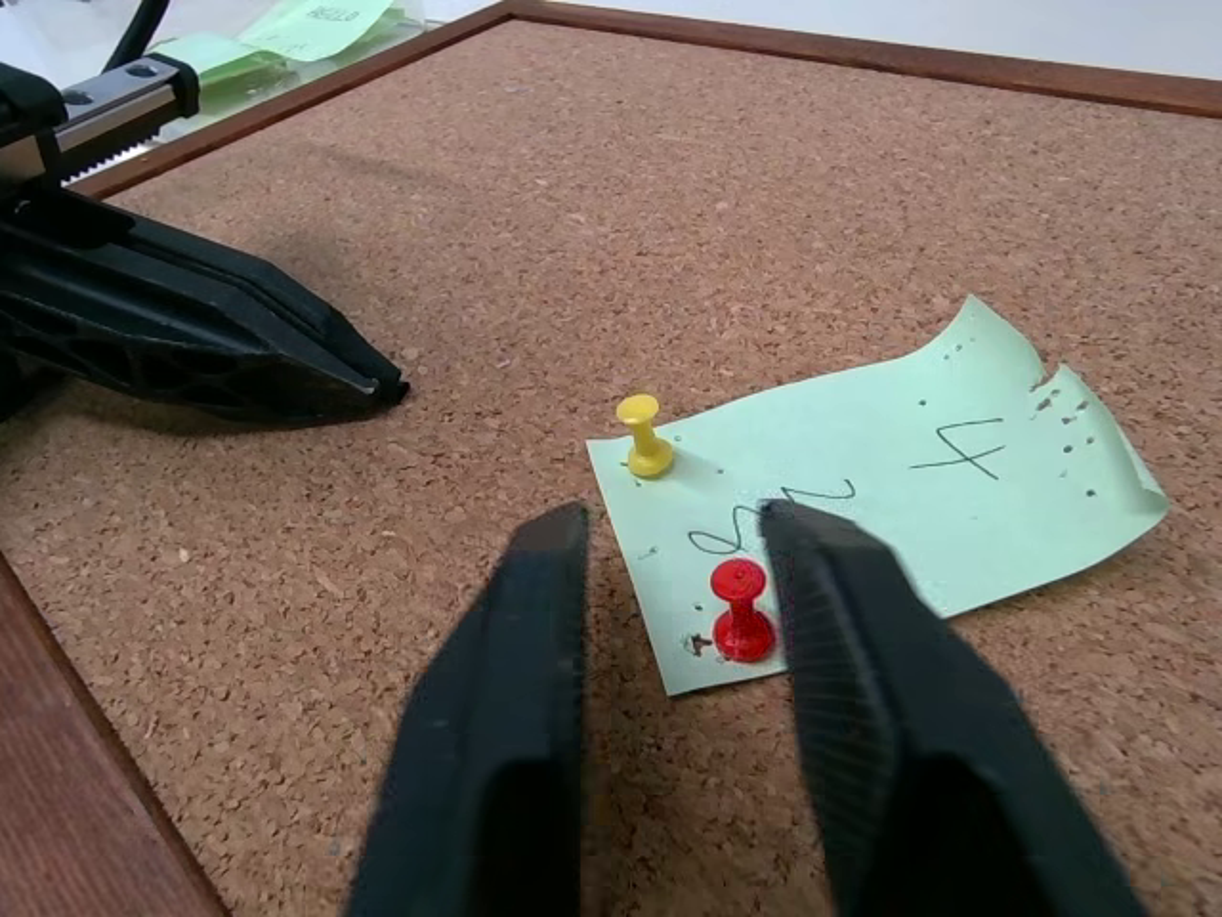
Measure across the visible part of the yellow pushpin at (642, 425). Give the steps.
Actual size ≈ 1.4 cm
Edge pixels: (636, 394), (654, 478)
Apparent size = √((654 - 636)² + (478 - 394)²) = 86 px
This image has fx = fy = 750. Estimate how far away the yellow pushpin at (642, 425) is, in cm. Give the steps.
Depth = focal length × actual size / apparent size = 750 × 1.4 / 86 = 12.2 cm
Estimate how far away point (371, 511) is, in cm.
12.5
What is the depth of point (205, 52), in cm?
32.6
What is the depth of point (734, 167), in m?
0.20
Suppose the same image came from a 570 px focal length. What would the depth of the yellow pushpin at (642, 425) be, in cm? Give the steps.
Depth = focal length × actual size / apparent size = 570 × 1.4 / 86 = 9.3 cm
